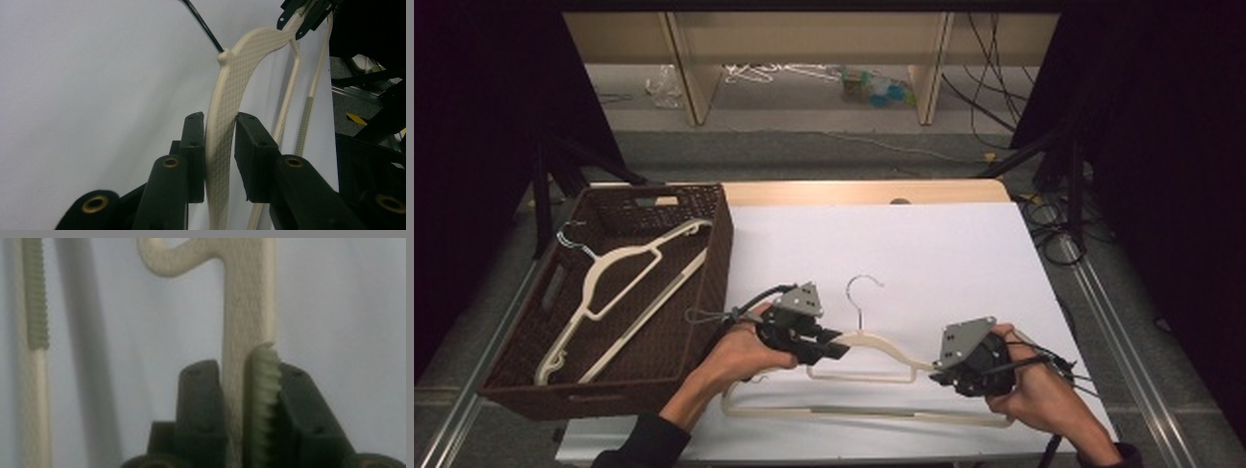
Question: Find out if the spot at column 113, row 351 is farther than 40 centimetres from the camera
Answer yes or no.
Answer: No.

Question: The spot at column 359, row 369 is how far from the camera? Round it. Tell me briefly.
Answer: Roughly 19 centimetres.

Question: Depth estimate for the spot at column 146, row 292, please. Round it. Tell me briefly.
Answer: Its depth is about 18 centimetres.

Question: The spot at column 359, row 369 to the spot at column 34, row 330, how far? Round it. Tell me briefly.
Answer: That's roughly 13 centimetres.

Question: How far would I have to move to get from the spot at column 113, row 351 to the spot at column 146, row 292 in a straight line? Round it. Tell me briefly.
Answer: Somewhere around 3 centimetres.

